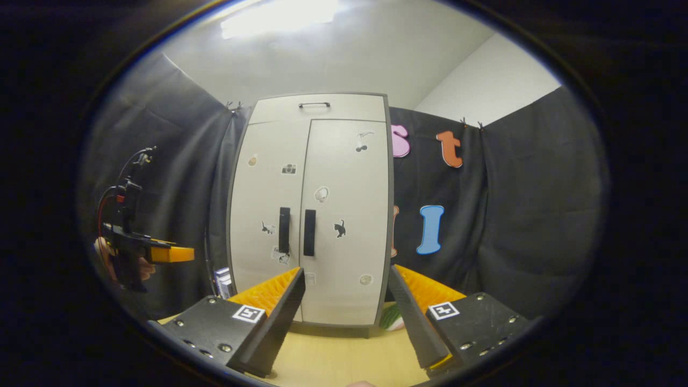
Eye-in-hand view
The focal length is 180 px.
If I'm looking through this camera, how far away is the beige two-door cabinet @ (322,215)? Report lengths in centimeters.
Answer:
48.7 centimeters
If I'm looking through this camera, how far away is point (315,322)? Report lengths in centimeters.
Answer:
44.4 centimeters
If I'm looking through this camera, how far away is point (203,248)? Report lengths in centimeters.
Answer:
76.9 centimeters
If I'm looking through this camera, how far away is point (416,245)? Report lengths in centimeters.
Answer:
86.4 centimeters
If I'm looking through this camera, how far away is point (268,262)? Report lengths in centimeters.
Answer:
46.9 centimeters
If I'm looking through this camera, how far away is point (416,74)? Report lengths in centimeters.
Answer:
143.5 centimeters
